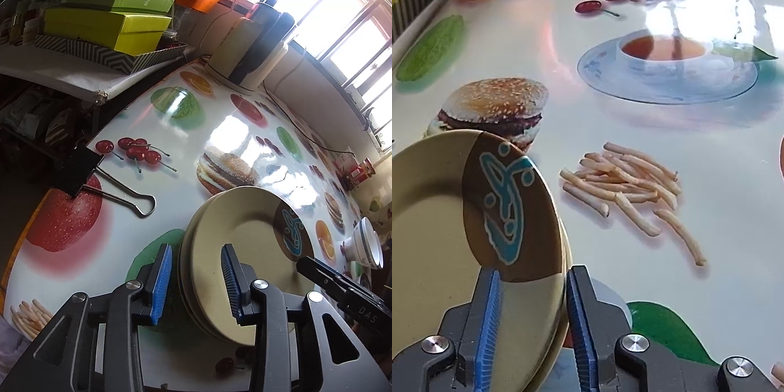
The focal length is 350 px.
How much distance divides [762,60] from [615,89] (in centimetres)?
9.1

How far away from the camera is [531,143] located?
0.193 m

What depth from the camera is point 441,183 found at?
0.512 ft

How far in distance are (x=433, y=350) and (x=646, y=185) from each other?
0.118 metres

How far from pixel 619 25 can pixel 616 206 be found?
0.137m

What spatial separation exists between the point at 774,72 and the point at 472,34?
0.244 metres

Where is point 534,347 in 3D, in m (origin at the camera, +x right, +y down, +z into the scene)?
(-0.016, 0.050, 0.105)

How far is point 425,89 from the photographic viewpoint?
0.836 ft

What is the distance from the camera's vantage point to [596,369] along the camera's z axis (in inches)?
2.85

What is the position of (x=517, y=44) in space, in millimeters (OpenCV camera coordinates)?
(-51, -116, 244)

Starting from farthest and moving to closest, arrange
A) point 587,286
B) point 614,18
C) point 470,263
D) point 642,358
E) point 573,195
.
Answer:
point 614,18, point 573,195, point 470,263, point 587,286, point 642,358

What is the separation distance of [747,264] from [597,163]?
0.087 meters

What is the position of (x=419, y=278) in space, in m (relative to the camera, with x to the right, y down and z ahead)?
(-0.076, 0.039, 0.143)

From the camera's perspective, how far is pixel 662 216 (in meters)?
0.152

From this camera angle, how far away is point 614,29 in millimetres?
220

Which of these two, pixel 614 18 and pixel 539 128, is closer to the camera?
pixel 539 128

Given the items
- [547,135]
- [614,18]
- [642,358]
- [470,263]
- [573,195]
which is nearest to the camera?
[642,358]

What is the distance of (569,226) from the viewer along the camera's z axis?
16.2 cm

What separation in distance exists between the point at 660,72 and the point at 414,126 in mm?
180

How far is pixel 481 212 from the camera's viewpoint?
14.2 centimetres

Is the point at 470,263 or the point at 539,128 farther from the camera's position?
the point at 539,128

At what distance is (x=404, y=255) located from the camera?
151 mm

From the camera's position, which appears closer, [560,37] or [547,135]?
[547,135]
